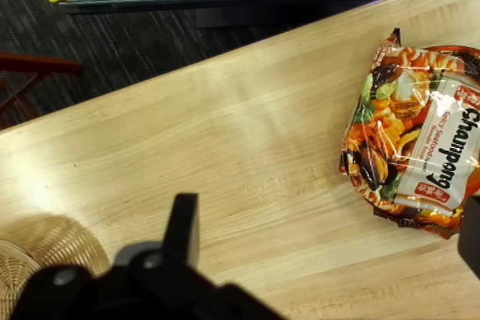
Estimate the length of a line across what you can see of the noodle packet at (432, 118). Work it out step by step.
True size ≈ 16.1 cm
Endpoints: (394, 220), (460, 47)
Size in pixels = √((460 − 394)² + (220 − 47)²) = 185 px
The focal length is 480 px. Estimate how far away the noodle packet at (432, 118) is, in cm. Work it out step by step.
Distance = focal length × true size / size in pixels = 480 × 16.1 / 185 = 41.8 cm
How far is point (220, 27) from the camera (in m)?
1.379
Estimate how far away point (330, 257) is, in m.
0.476
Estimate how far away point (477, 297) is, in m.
0.460
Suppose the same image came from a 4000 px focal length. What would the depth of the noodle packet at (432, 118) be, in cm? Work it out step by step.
Distance = focal length × true size / size in pixels = 4000 × 16.1 / 185 = 348.1 cm
